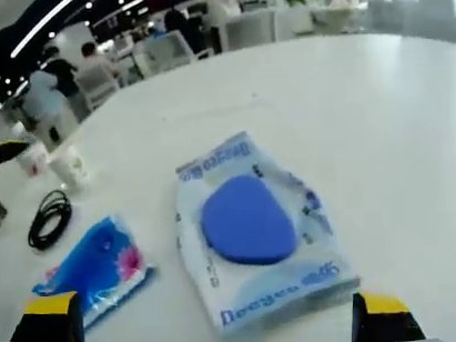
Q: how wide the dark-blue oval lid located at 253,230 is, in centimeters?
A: approx. 7.1 cm
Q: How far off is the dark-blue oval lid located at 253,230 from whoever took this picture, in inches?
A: approx. 7.6 in
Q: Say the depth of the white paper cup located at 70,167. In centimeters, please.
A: approx. 36.2 cm
